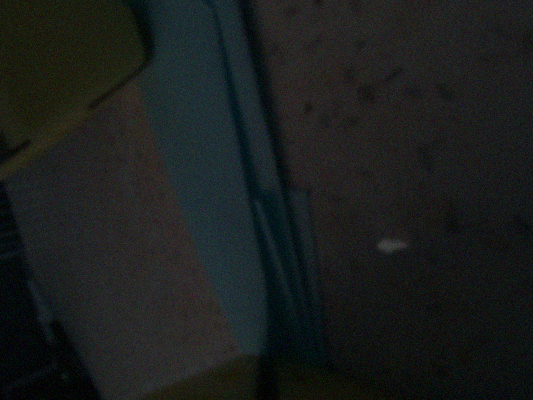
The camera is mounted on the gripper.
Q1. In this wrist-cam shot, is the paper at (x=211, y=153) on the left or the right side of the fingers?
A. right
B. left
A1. B

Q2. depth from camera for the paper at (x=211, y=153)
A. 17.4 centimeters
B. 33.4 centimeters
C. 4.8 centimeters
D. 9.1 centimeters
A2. D

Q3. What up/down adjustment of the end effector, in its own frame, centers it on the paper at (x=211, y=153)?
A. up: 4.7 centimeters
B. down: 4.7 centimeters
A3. A

